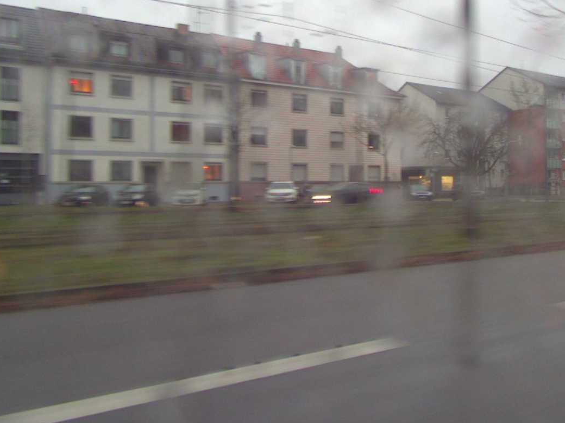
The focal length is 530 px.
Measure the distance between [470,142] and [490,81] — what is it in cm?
7431

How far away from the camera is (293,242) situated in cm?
974

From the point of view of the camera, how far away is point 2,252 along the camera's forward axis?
26.9ft

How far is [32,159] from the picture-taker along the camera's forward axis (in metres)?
36.4

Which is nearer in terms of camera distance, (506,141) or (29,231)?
(29,231)

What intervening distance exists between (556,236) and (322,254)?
20.2ft

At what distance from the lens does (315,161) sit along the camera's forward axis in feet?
160

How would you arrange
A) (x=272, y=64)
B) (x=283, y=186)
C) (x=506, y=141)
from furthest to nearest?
(x=506, y=141)
(x=272, y=64)
(x=283, y=186)

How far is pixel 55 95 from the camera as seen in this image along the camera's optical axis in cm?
3659

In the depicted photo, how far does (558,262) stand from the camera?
8.82m

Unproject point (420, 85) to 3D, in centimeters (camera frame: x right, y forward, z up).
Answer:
(1853, 7068, 1627)

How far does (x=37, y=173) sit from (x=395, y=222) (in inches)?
1162

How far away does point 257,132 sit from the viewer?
48.6m

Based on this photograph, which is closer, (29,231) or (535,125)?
(29,231)

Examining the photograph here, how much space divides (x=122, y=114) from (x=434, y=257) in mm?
34108

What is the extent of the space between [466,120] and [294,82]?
3719 centimetres

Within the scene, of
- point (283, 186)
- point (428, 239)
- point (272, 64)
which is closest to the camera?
point (428, 239)

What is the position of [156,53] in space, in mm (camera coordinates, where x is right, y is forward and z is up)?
(-9820, 41030, 11835)

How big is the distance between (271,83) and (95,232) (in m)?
36.1

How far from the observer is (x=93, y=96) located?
37934mm

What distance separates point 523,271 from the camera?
8.09 meters

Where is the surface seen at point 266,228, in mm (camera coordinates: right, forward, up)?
(-380, 12844, -382)

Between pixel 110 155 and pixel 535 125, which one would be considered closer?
pixel 110 155
